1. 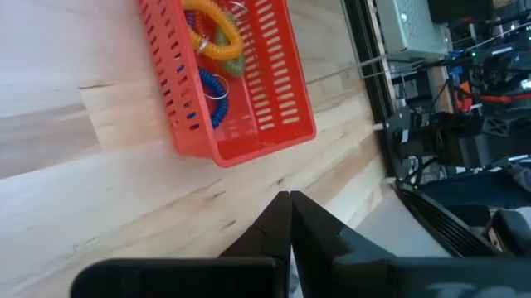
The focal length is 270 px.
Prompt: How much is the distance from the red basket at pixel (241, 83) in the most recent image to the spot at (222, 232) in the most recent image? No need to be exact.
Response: 132 mm

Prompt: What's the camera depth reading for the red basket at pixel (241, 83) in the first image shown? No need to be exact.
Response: 248 mm

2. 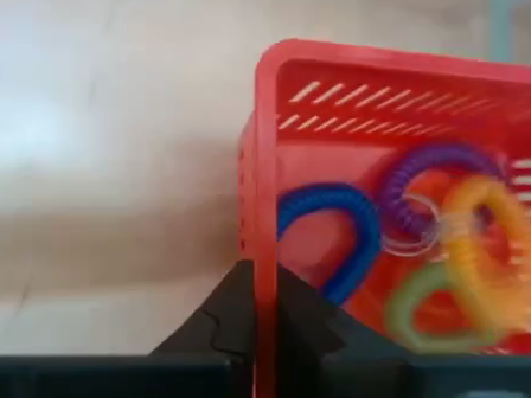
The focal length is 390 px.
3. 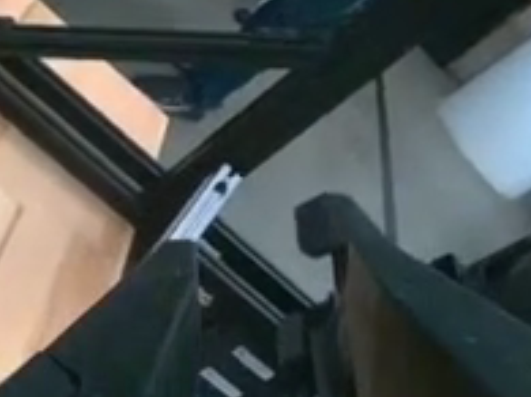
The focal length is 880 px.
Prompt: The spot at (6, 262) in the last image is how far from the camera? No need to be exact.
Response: 627 mm

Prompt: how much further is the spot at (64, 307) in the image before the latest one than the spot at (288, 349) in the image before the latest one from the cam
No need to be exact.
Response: 45 mm

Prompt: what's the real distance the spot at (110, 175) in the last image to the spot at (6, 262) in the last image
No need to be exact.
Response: 159 mm

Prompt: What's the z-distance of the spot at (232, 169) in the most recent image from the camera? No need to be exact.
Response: 731 mm

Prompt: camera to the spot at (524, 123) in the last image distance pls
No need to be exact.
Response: 4875 mm

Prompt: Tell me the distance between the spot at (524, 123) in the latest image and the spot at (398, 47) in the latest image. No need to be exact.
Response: 4430 mm

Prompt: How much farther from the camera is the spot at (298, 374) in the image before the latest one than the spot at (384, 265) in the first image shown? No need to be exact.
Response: 31 mm

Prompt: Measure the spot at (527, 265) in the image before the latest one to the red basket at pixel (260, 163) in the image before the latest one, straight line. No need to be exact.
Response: 140 mm

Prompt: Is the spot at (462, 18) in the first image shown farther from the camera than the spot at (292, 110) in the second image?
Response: yes

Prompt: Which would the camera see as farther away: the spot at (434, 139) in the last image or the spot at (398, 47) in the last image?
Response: the spot at (434, 139) in the last image

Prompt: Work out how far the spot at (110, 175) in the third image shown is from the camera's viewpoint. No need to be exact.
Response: 763 mm

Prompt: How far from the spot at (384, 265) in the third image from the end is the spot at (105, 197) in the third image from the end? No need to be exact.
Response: 160 mm

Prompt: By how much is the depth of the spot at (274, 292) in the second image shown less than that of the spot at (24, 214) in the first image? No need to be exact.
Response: 46 mm

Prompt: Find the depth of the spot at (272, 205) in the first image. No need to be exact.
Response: 87 mm

